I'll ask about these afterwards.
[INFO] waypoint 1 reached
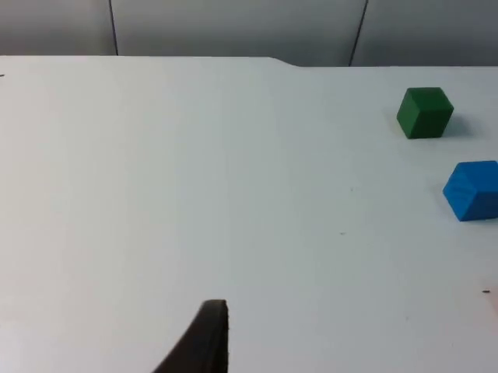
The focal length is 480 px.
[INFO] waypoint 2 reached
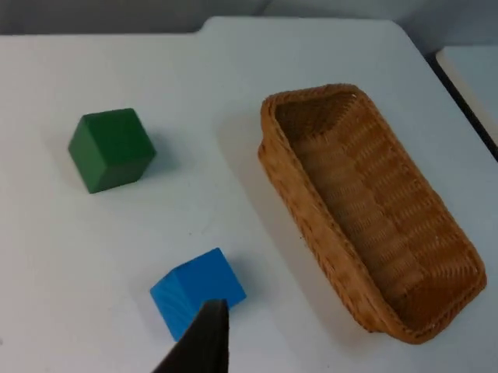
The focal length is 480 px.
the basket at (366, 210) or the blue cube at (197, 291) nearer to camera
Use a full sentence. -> Of the basket at (366, 210) and the blue cube at (197, 291), the shallower in depth is the blue cube.
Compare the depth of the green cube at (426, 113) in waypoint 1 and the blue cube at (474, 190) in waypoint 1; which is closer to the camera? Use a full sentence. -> Of the green cube at (426, 113) in waypoint 1 and the blue cube at (474, 190) in waypoint 1, the camera is closer to the blue cube.
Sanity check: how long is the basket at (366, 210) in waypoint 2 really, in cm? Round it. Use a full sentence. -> Physically, the basket at (366, 210) in waypoint 2 is about 30 cm in length.
